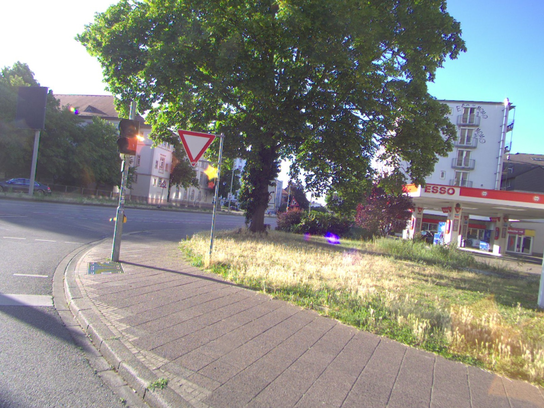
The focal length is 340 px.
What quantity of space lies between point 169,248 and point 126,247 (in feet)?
3.99

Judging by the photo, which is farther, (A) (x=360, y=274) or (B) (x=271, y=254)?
(B) (x=271, y=254)

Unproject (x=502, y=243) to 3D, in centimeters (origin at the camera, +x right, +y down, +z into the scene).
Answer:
(2007, 332, 3013)

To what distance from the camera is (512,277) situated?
1114cm

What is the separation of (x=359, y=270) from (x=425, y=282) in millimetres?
1488

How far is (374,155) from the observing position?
11.3 meters

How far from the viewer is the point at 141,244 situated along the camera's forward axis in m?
10.3

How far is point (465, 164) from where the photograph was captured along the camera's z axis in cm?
4532

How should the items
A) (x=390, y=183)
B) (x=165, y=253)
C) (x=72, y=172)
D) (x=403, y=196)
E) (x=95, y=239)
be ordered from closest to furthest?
(x=165, y=253) → (x=95, y=239) → (x=390, y=183) → (x=403, y=196) → (x=72, y=172)

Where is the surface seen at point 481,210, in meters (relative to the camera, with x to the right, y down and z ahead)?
(18.14, 0.58, 29.99)

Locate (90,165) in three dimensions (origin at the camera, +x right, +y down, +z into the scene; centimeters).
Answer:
(-2301, -471, 4154)

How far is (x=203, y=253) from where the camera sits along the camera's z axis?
8.56 m

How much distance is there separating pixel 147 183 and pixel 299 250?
5076 centimetres

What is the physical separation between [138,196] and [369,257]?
52593 mm

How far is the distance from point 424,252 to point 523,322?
8.95 metres

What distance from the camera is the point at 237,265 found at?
724 cm

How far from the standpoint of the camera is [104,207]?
26.7 m

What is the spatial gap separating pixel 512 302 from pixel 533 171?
6577cm

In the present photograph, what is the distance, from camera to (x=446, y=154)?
12.6 m

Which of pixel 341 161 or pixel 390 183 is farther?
pixel 390 183

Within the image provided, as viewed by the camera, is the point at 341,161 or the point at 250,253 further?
the point at 341,161

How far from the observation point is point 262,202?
52.3 feet

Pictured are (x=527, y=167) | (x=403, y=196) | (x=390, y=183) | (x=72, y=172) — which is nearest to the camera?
(x=390, y=183)
